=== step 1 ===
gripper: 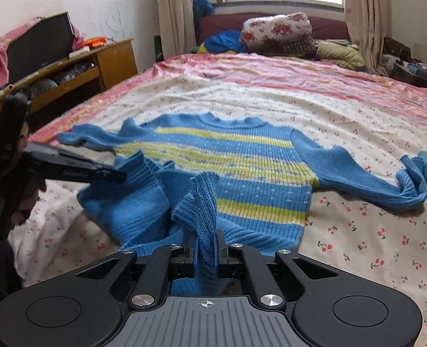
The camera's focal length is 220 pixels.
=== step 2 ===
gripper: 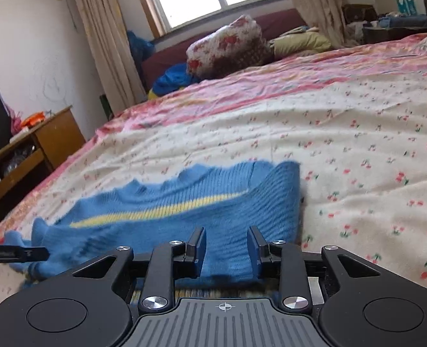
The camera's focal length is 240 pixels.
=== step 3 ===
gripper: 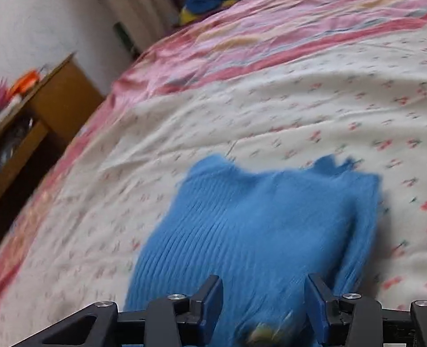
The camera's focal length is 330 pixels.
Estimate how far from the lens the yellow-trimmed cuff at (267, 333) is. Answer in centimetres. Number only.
13.6
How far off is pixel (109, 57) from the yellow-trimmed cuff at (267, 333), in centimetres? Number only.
256.2
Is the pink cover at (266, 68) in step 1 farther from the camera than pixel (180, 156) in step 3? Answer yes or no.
yes
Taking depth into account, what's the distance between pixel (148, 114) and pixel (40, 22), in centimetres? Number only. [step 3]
188.2
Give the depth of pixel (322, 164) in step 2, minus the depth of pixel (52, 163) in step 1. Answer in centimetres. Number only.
8.0
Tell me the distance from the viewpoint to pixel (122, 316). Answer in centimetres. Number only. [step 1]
4.7
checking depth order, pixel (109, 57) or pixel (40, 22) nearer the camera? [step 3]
pixel (40, 22)
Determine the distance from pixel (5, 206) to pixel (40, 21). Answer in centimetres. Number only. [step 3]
136.5
